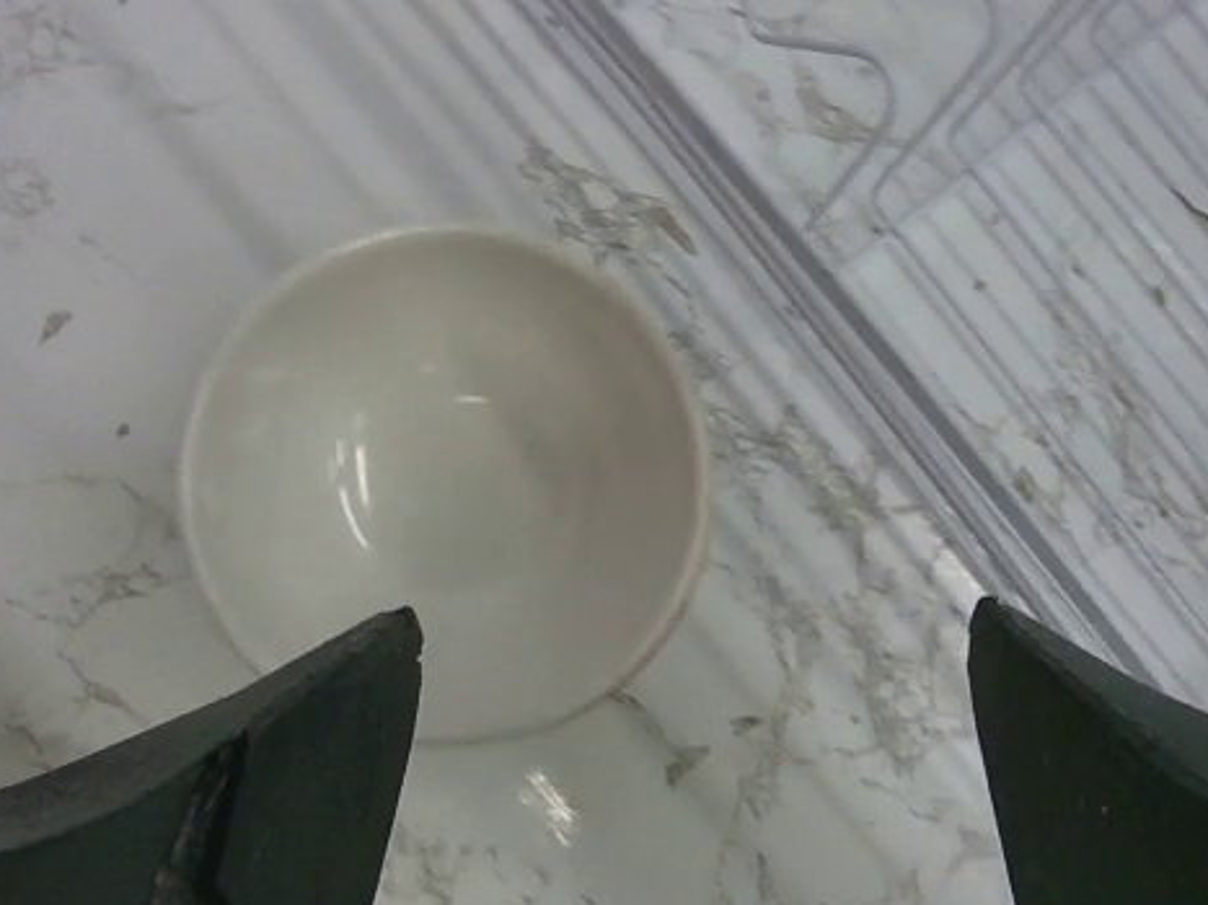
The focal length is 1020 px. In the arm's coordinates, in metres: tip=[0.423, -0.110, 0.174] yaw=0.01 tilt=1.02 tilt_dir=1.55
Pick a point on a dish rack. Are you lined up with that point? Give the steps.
Dish rack: at (1116, 174)
Where the gripper would land, going straight down: (681, 631)
Offset right in the image: about 0.143 m
Offset up in the image: about 0.147 m
Image right, in the arm's axes = (cos(yaw), sin(yaw)) = (cos(0.01), sin(0.01)) = (1.000, 0.010)
Image up, in the arm's axes = (-sin(yaw), cos(yaw)) = (-0.010, 1.000)
Move = offset right * image right + offset up * image up = 0.143 * (1.000, 0.010) + 0.147 * (-0.010, 1.000) = (0.142, 0.148) m
Target = tip + move = (0.423, -0.110) + (0.142, 0.148) = (0.565, 0.038) m
Distance to move = sqrt(0.142^2 + 0.148^2) = 0.205 m
Lined up (within 0.02 m)? 0.205 >= 0.02, so no
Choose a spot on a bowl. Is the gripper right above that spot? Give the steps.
Bowl: at (448, 425)
Where the gripper would land, going straight down: (681, 631)
Offset right in the image: about -0.068 m
Offset up in the image: about 0.062 m
Image right, in the arm's axes = (cos(yaw), sin(yaw)) = (cos(0.01), sin(0.01)) = (1.000, 0.010)
Image up, in the arm's axes = (-sin(yaw), cos(yaw)) = (-0.010, 1.000)
Move = offset right * image right + offset up * image up = -0.068 * (1.000, 0.010) + 0.062 * (-0.010, 1.000) = (-0.069, 0.061) m
Target = tip + move = (0.423, -0.110) + (-0.069, 0.061) = (0.354, -0.049) m
Distance to move = sqrt((-0.069)^2 + 0.061^2) = 0.092 m
Lined up (within 0.02 m)? 0.092 >= 0.02, so no
